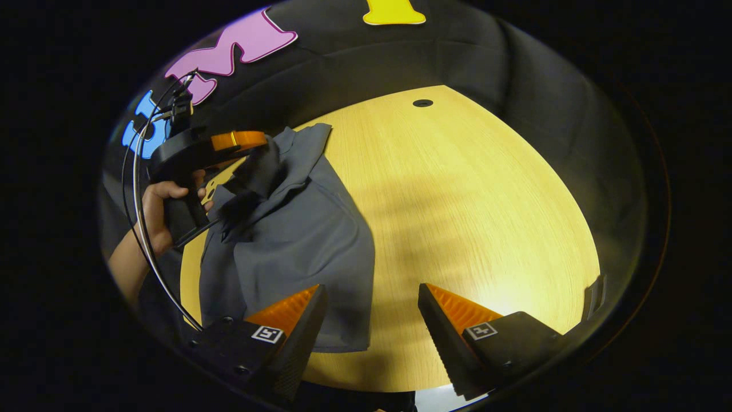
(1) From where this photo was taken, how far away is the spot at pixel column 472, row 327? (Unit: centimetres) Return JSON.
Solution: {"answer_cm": 6.4}
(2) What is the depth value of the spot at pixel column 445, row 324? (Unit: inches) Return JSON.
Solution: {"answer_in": 3.0}
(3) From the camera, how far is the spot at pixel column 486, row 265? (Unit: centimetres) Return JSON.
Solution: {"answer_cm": 17.7}
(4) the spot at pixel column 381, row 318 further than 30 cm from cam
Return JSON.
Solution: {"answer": false}
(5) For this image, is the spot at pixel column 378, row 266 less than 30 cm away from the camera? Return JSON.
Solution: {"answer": true}
